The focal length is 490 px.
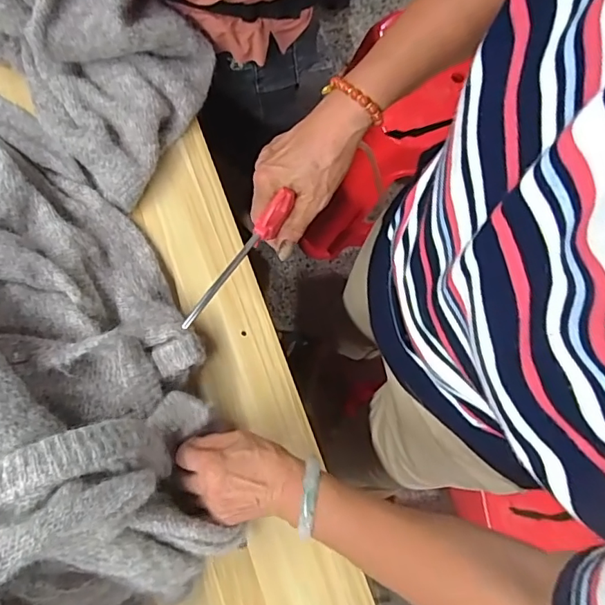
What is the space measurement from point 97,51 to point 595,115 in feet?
1.772

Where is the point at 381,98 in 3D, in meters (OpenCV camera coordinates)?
(0.058, -0.163, 0.398)

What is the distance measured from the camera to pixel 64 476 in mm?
366

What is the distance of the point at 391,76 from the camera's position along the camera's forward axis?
1.273ft

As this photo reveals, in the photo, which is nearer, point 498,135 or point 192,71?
point 498,135

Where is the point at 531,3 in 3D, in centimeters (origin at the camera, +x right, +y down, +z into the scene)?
(10.4, -14.3, 25.0)

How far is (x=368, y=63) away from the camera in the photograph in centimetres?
38.2

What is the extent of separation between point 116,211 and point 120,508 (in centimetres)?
34.5

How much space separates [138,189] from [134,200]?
1.4cm

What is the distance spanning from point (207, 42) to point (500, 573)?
615 millimetres

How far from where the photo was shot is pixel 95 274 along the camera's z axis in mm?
524

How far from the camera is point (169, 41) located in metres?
0.563

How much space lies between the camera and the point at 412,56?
0.383 metres

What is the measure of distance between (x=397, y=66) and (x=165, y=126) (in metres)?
0.333

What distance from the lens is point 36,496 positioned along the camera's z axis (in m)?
0.356

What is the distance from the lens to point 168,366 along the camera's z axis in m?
0.506

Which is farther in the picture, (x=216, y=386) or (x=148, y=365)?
(x=216, y=386)

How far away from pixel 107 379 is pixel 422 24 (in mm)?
416

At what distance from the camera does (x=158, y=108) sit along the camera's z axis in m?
0.577

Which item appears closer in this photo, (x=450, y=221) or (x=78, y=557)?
(x=450, y=221)

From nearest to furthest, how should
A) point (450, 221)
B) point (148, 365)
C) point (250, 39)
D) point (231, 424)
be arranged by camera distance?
1. point (450, 221)
2. point (148, 365)
3. point (231, 424)
4. point (250, 39)

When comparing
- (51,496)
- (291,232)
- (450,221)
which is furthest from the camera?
(291,232)

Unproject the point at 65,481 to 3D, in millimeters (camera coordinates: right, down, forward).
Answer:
(-192, 143, 369)
